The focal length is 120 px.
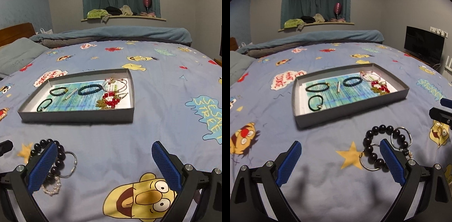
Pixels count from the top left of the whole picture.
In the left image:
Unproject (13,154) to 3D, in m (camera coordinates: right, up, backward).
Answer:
(-0.212, -0.097, -0.179)

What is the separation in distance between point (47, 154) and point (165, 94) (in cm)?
29.5

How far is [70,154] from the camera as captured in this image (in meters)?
0.18

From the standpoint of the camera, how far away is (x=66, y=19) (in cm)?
171.5

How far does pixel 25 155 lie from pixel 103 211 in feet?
0.60

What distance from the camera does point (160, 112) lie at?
0.776ft

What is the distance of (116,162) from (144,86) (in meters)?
0.23

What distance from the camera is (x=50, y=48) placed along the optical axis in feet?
3.50

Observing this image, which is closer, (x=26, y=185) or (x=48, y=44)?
(x=26, y=185)

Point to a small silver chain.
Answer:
[52,188]

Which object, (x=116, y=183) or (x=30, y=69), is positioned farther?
(x=30, y=69)

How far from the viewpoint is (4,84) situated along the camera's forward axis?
19.07 inches

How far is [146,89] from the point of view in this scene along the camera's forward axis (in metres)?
0.31

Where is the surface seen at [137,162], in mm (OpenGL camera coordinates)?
(40, -75, -160)

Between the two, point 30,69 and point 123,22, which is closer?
point 30,69

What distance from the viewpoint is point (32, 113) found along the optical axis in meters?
0.23

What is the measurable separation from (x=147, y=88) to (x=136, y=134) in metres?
0.17

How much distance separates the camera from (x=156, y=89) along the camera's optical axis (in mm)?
310
